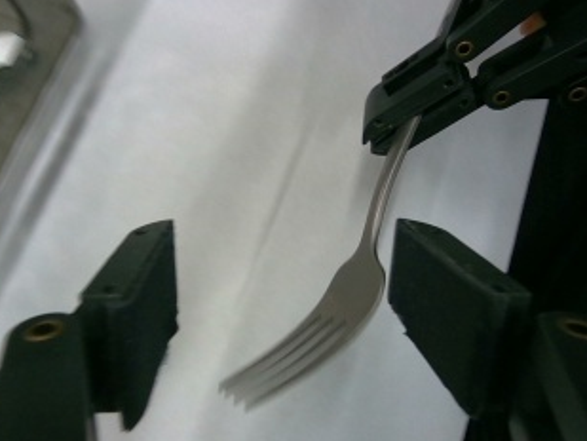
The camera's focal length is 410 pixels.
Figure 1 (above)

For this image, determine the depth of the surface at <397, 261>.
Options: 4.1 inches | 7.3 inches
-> 4.1 inches
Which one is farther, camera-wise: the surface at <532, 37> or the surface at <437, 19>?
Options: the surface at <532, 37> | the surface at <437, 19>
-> the surface at <437, 19>
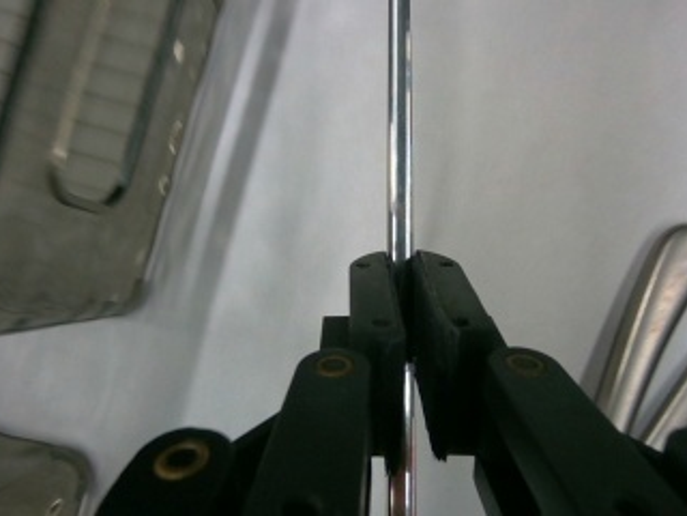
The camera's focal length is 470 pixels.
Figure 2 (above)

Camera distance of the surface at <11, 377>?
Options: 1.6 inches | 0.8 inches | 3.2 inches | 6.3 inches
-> 6.3 inches
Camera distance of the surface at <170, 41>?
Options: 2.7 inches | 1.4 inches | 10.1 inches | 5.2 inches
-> 5.2 inches
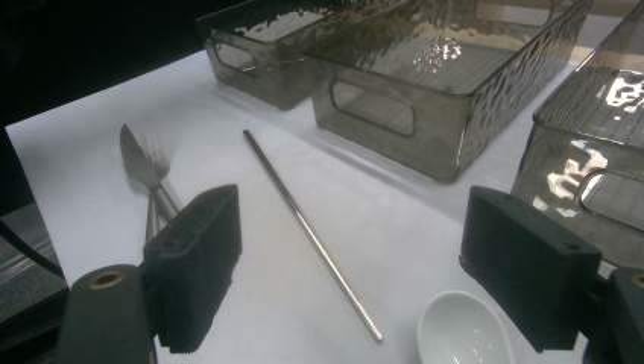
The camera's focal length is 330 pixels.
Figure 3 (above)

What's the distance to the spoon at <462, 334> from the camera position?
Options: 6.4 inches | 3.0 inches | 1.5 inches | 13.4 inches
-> 6.4 inches
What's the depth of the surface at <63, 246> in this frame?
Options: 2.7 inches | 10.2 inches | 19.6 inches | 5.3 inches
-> 10.2 inches
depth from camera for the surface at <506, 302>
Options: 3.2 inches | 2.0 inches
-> 3.2 inches
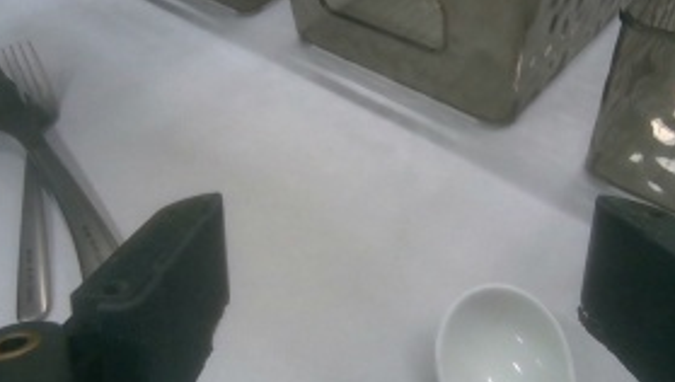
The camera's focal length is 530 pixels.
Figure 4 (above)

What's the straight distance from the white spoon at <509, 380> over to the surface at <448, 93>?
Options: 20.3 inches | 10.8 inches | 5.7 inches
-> 5.7 inches
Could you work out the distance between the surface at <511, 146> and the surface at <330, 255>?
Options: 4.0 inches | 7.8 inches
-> 4.0 inches
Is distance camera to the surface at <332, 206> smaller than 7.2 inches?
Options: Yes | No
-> No
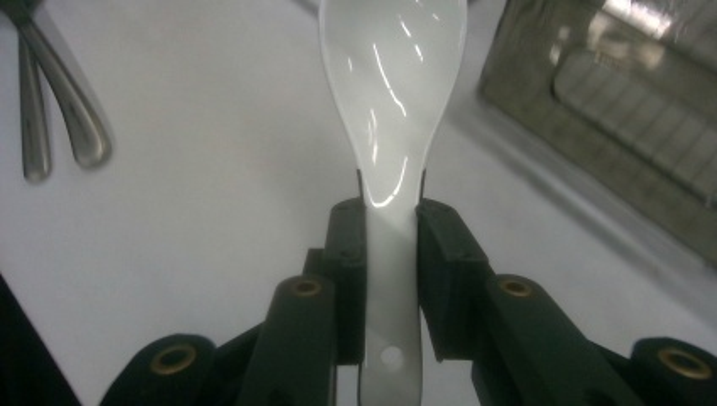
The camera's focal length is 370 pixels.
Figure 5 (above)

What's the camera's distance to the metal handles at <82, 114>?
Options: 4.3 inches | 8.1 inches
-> 8.1 inches
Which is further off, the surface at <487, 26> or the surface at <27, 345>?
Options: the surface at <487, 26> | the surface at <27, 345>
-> the surface at <487, 26>
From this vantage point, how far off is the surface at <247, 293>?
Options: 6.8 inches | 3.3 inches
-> 6.8 inches
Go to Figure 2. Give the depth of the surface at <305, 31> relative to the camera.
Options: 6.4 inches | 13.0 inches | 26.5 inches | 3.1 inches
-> 6.4 inches
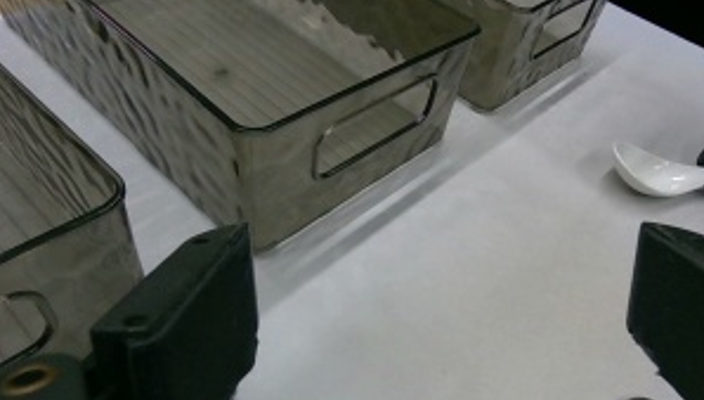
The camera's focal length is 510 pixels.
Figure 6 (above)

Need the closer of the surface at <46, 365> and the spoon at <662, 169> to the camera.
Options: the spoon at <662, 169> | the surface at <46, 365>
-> the surface at <46, 365>
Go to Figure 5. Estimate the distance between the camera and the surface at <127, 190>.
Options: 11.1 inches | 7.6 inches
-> 7.6 inches
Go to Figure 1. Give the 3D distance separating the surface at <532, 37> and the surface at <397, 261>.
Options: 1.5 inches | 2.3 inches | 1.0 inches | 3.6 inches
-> 3.6 inches
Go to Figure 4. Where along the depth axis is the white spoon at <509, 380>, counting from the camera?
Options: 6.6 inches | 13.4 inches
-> 6.6 inches
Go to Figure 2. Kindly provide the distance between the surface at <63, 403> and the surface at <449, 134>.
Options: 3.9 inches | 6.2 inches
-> 6.2 inches
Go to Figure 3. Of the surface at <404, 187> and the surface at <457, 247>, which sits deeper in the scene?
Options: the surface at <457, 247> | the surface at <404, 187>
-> the surface at <404, 187>
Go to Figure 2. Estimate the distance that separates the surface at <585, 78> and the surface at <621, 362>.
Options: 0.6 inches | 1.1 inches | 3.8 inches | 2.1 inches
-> 3.8 inches
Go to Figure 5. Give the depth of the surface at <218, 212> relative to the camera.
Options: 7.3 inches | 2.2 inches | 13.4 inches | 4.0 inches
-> 7.3 inches
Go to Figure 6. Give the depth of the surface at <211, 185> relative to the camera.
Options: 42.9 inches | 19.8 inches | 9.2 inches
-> 9.2 inches
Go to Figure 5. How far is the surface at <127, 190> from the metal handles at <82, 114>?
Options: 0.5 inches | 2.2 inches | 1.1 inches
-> 2.2 inches
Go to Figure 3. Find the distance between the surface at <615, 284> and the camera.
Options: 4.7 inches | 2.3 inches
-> 2.3 inches
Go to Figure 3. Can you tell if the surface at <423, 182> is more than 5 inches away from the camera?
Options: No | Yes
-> Yes
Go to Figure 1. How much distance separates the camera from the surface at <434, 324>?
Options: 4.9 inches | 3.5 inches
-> 3.5 inches
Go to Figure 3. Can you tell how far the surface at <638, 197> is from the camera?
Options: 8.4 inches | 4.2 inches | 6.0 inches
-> 8.4 inches
